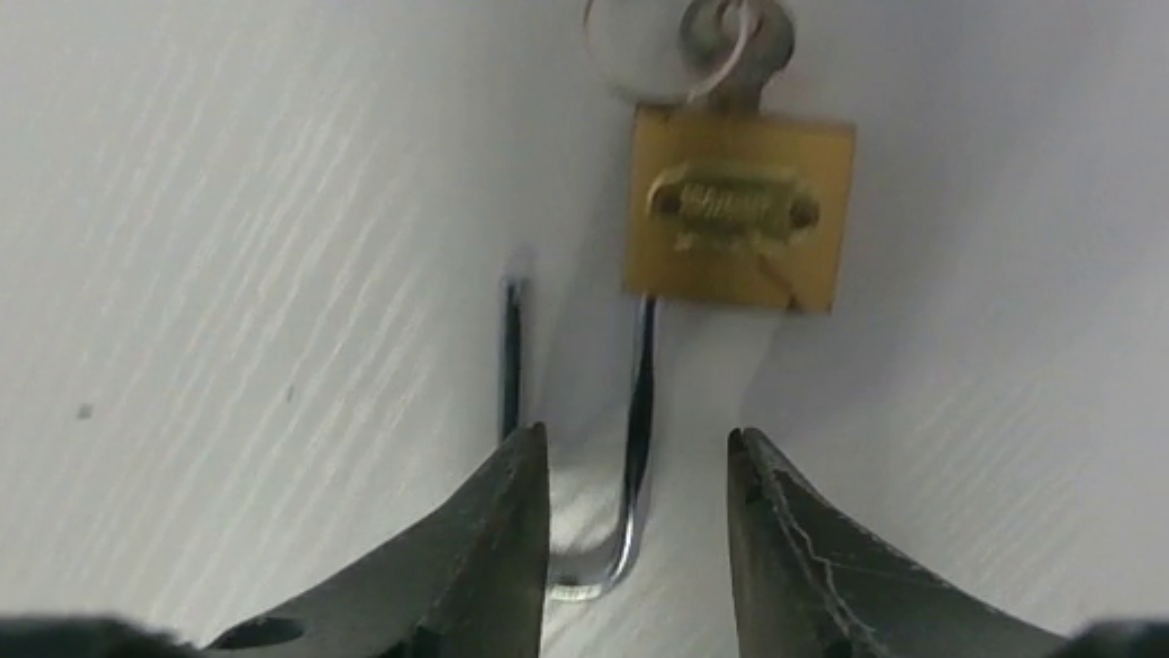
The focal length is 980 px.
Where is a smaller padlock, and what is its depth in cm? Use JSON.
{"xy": [739, 174], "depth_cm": 13.1}
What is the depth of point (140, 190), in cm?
14.6
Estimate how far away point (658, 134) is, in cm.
13.1
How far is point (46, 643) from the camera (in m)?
0.03
